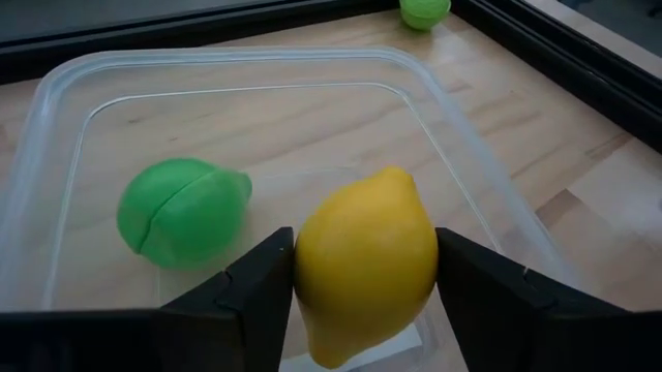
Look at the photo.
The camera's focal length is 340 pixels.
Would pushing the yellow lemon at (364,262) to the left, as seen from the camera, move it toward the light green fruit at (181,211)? yes
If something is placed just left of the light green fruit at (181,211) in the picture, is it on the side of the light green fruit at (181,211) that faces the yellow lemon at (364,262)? no
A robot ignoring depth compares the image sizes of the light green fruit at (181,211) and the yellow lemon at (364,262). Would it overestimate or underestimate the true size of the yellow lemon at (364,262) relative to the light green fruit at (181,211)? overestimate
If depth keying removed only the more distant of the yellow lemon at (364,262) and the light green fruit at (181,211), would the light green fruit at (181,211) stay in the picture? no
